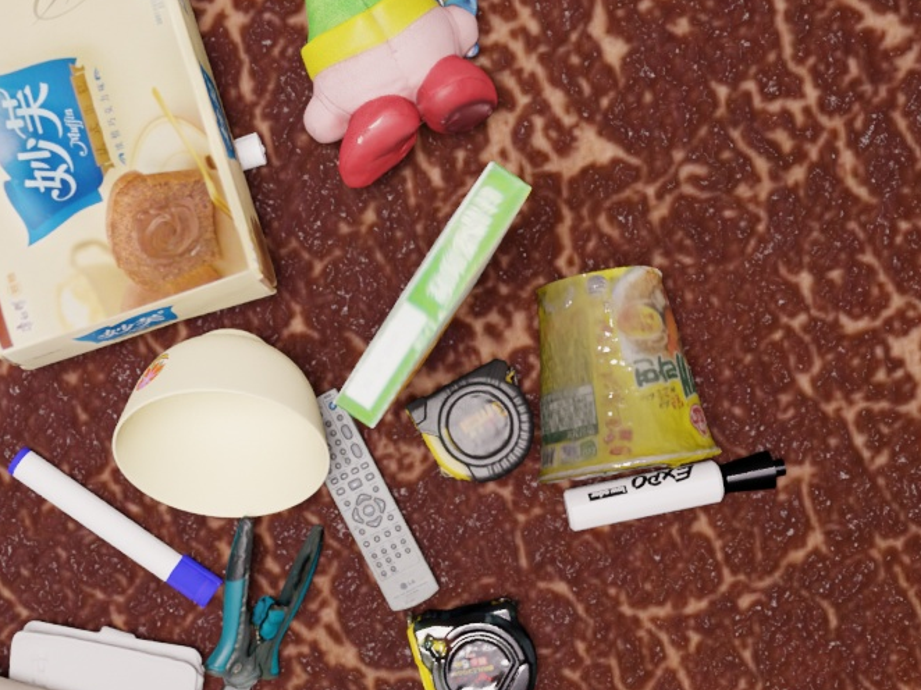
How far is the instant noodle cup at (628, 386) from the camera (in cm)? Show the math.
Edge pixels: (628, 266), (628, 471)
True span parallel to the image plane ~ 11.3 cm
Apparent span = 471 - 266 = 205 px
Focal length ~ 1280 px
Distance from the camera = focal length * true span / apparent span = 1280 * 11.3 / 205 = 70.6 cm
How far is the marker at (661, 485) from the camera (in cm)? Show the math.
Edge pixels: (565, 511), (785, 466)
True span parallel to the image plane ~ 13.0 cm
Apparent span = sqrt((785 - 565)**2 + (511 - 466)**2) = 225 px
Distance from the camera = focal length * true span / apparent span = 1280 * 13.0 / 225 = 74.0 cm
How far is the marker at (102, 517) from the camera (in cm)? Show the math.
Edge pixels: (12, 458), (214, 594)
True span parallel to the image plane ~ 14.6 cm
Apparent span = sqrt((214 - 12)**2 + (594 - 458)**2) = 244 px
Distance from the camera = focal length * true span / apparent span = 1280 * 14.6 / 244 = 76.6 cm
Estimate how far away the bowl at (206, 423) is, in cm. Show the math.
Edge pixels: (111, 444), (328, 444)
True span parallel to the image plane ~ 12.2 cm
Apparent span = 328 - 111 = 217 px
Distance from the camera = focal length * true span / apparent span = 1280 * 12.2 / 217 = 72.0 cm
